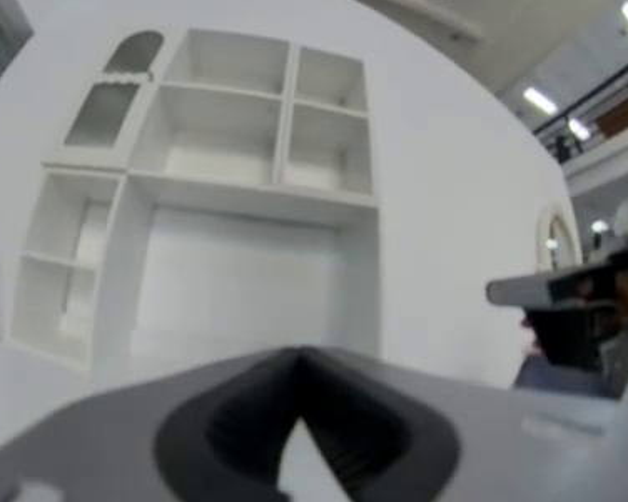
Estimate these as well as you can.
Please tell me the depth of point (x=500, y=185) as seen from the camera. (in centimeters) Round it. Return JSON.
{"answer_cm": 122}
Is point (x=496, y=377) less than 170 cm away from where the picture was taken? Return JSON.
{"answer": true}
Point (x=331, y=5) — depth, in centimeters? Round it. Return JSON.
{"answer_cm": 120}
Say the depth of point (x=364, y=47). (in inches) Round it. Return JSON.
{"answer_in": 46}
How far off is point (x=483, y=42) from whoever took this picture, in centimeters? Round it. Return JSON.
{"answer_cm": 391}
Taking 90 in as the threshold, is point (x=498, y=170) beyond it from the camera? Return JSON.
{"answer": false}
